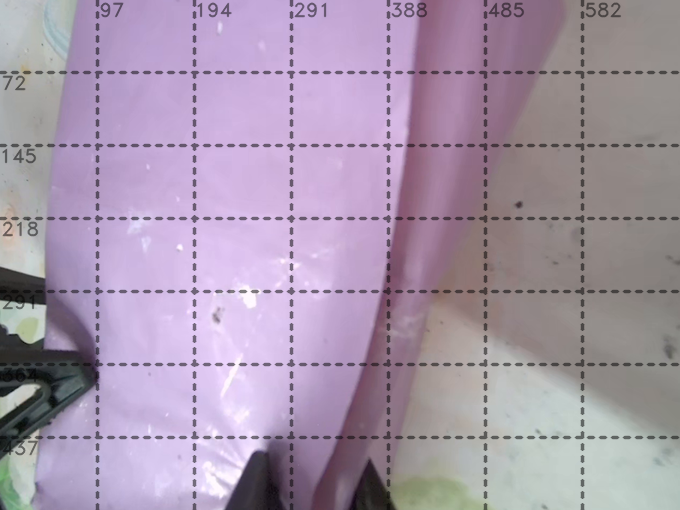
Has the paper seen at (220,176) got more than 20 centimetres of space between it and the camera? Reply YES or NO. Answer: NO
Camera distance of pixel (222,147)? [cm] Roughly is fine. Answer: Its depth is about 9 centimetres.
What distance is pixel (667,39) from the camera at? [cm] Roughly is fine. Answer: Roughly 12 centimetres from the viewpoint.
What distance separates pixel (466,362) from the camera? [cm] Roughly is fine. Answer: Looks like 14 centimetres.
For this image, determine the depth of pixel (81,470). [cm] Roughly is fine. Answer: Pixel (81,470) sits about 12 centimetres away.
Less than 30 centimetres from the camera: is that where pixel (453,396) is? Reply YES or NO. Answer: YES
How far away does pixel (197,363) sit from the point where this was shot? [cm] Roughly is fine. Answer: 10 centimetres, roughly.
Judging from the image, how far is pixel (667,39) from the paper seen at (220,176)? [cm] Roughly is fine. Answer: 14 centimetres
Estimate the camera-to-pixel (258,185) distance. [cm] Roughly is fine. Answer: Its depth is about 9 centimetres.
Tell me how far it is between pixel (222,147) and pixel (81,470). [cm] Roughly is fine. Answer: Around 13 centimetres, point to point.
